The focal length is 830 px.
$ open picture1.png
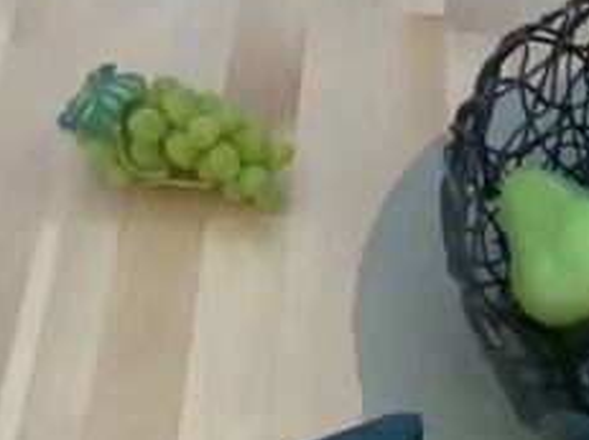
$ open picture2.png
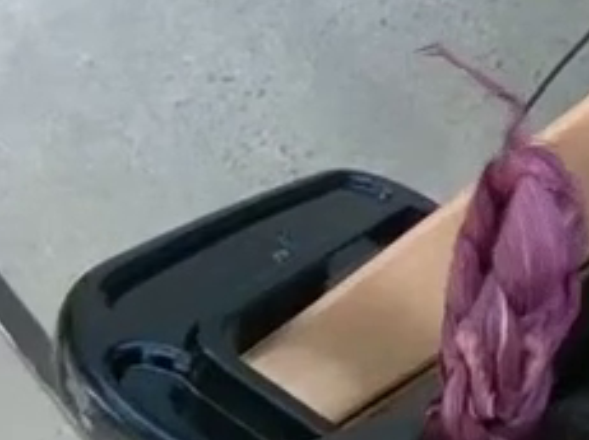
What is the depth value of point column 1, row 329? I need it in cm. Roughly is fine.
131 cm
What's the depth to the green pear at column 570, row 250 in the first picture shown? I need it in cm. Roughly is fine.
39 cm
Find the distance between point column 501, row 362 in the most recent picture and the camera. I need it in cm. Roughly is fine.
10 cm
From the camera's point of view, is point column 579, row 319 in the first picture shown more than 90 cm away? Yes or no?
No
